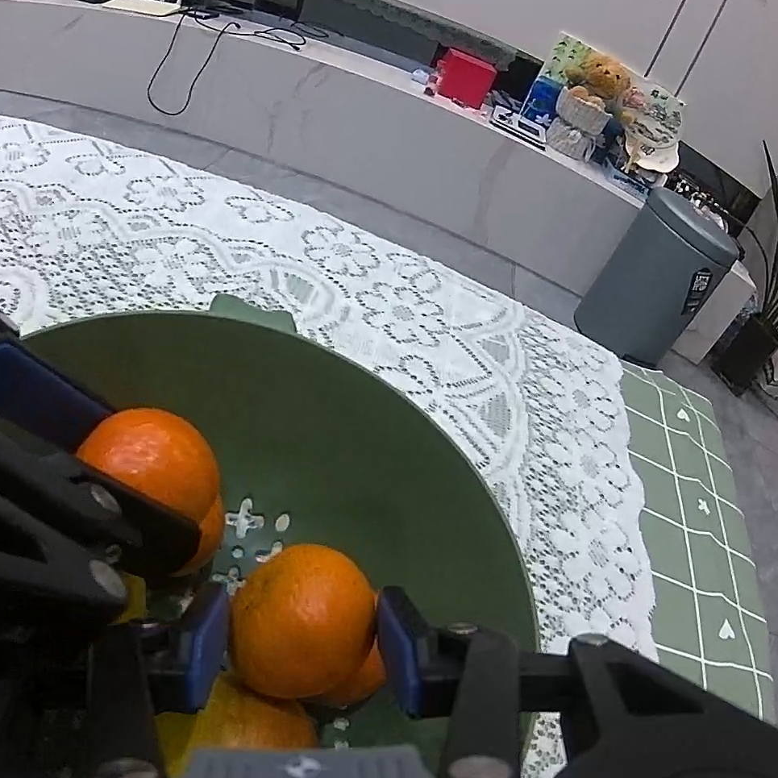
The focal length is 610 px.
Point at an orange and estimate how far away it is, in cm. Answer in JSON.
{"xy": [302, 621], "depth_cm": 13.8}
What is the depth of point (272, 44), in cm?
121.5
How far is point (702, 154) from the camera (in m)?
1.255
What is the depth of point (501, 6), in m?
1.175
